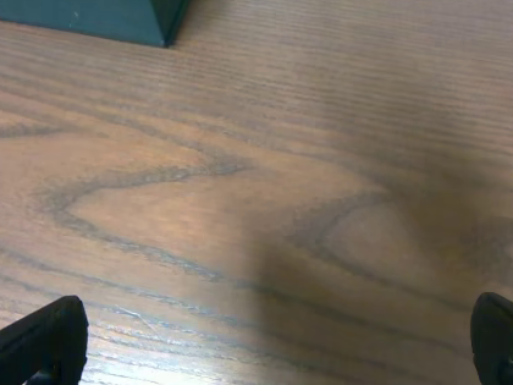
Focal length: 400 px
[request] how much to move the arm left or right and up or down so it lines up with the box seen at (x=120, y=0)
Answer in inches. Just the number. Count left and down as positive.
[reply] 3.5, -2.8
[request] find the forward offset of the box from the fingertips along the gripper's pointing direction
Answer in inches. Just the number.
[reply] 6.9
